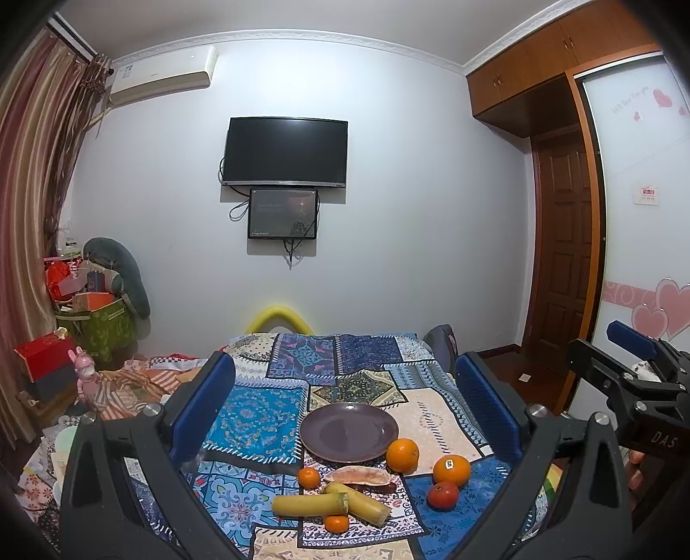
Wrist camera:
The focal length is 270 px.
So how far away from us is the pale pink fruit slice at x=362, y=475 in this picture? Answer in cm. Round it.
34 cm.
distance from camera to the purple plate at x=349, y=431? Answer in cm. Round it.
About 47 cm.
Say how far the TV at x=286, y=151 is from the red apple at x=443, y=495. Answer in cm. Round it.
roughly 161 cm
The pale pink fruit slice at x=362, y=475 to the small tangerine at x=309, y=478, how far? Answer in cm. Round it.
I'd say 9 cm.
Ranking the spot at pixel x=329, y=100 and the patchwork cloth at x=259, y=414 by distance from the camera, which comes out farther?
The spot at pixel x=329, y=100, it's more distant.
